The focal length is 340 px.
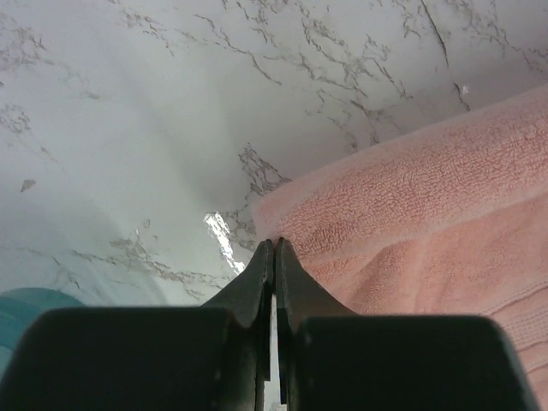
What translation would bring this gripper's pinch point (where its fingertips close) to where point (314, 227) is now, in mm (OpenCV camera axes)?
(19, -9, 15)

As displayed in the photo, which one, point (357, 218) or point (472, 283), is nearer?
point (357, 218)

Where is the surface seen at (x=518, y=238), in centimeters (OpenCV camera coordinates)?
(17.4, 2.3, 24.1)

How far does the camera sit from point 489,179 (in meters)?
0.17

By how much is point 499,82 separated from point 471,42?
35 mm

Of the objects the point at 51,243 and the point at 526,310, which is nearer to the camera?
the point at 51,243

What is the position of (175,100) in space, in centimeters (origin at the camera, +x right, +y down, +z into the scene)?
(-6.9, -7.1, 22.3)

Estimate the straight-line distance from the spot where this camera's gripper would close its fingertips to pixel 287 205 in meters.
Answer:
0.02

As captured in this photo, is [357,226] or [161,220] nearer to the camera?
[357,226]

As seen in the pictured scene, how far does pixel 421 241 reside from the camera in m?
0.21

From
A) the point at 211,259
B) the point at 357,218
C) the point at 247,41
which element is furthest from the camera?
the point at 211,259

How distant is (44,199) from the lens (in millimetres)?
228

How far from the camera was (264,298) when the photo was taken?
3.44 inches

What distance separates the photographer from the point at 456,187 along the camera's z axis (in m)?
0.17

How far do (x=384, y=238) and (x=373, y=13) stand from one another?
6.01 inches

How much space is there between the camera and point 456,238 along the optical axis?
224mm

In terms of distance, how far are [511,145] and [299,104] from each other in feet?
0.41

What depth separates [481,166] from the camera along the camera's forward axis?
0.17m

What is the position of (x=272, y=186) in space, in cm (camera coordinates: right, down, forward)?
(-0.4, -1.5, 23.8)

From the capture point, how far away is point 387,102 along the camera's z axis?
233 mm

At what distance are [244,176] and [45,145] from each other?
0.13 metres

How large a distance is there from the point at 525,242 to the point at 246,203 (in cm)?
20.7

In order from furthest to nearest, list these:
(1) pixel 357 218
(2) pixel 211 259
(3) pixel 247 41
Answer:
(2) pixel 211 259, (3) pixel 247 41, (1) pixel 357 218

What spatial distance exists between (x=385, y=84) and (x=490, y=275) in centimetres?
16.1

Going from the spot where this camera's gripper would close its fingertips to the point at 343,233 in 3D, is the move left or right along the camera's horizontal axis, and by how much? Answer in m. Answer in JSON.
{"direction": "right", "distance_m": 0.034}

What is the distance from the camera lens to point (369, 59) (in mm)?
227

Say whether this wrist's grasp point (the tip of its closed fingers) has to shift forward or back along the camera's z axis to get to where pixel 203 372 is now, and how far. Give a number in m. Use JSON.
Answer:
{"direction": "back", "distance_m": 0.116}
